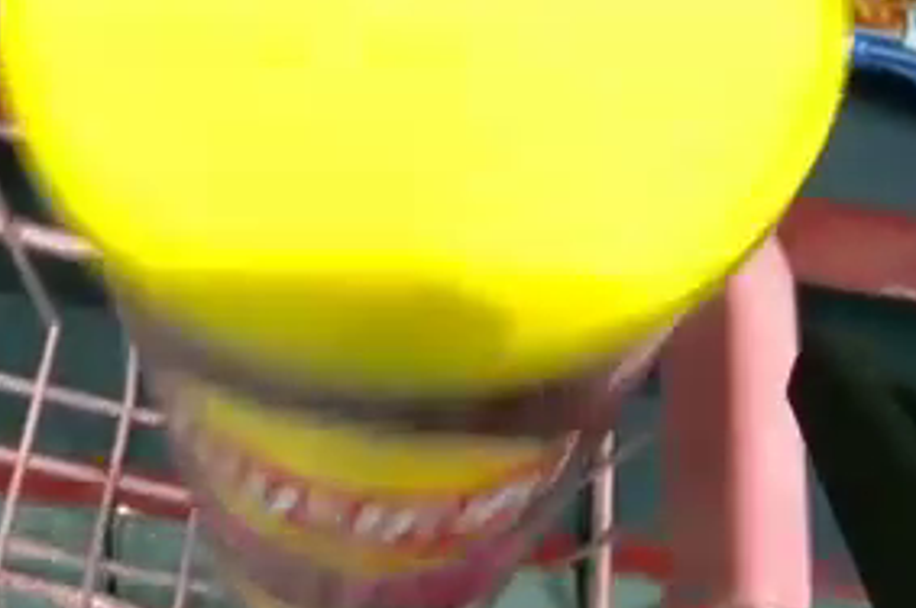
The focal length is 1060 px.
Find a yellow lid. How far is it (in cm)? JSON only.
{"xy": [422, 46], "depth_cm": 8.4}
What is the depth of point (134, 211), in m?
0.082
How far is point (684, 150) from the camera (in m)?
0.082
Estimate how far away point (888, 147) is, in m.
0.489
